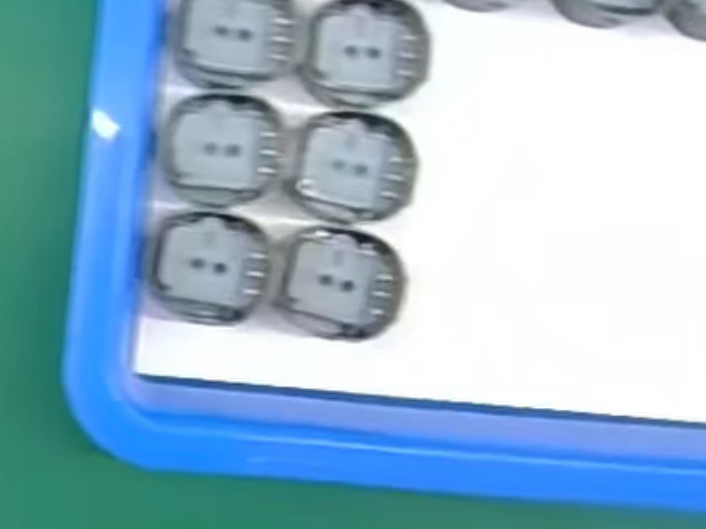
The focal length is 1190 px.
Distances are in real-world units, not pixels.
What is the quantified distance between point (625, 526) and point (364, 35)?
0.166 m

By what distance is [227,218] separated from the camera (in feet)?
0.855

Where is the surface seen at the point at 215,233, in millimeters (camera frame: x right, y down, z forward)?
(-30, -7, 260)

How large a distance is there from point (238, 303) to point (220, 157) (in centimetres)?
3.2

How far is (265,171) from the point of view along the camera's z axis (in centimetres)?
26.2

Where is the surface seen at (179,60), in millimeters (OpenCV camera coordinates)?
(-38, -45, 259)

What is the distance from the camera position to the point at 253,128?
261 mm

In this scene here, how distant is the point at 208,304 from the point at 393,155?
0.054 m

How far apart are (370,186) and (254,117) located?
0.031 meters

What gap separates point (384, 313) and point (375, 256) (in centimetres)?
1.3

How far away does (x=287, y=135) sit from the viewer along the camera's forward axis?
0.263 metres

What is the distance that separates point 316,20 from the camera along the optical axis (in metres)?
0.265

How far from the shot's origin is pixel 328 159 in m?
0.268

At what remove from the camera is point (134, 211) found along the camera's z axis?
0.261 metres

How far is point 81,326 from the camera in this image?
23.8cm

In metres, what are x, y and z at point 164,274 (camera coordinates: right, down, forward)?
(-0.041, 0.002, 0.258)

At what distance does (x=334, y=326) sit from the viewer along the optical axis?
27.0 cm
